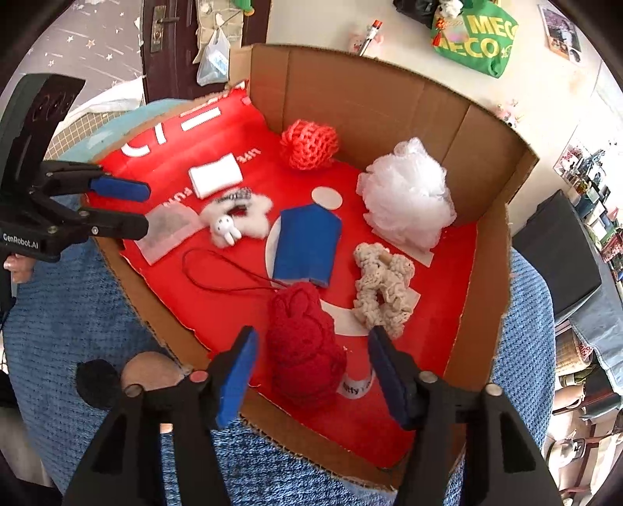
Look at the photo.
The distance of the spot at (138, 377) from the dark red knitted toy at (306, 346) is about 4 inches.
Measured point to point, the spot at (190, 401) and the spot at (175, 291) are 4 inches apart.
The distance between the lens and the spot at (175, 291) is 6 inches.
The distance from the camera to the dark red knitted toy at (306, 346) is 5 inches.
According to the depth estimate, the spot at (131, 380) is 4 inches from the camera.
